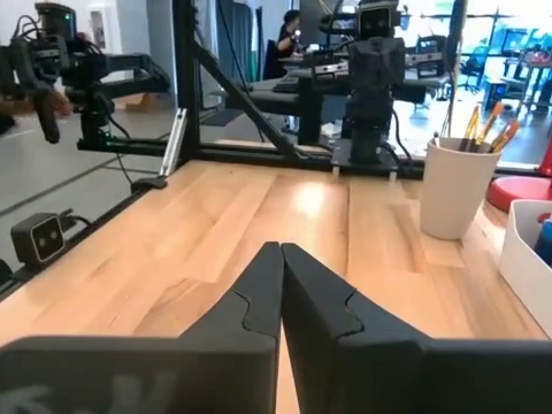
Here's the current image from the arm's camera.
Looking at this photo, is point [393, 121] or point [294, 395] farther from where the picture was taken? Comparing how far point [393, 121] and point [294, 395] are from the camera, the farther is point [393, 121].
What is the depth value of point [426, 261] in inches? The scene depth at point [426, 261] is 18in.
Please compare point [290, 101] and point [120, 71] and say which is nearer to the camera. Of point [290, 101] and point [120, 71], the shallower in depth is point [120, 71].
